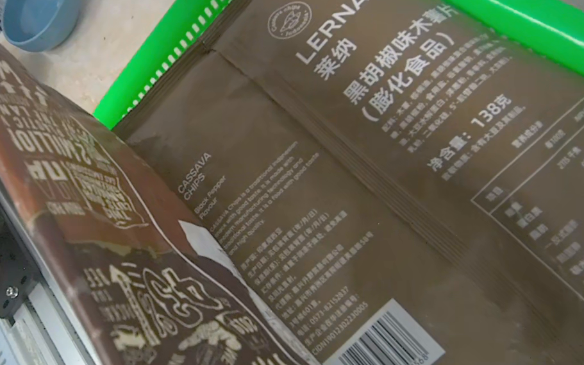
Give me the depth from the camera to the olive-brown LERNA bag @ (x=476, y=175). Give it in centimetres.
It's 22.9 cm away.
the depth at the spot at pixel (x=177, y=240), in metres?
I'd estimate 0.163 m.
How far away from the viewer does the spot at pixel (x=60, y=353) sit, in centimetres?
It's about 38.7 cm away.
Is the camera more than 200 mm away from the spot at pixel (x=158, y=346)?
No
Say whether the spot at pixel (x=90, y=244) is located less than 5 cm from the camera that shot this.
No
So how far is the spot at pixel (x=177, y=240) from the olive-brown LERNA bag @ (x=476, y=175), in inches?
5.7 in
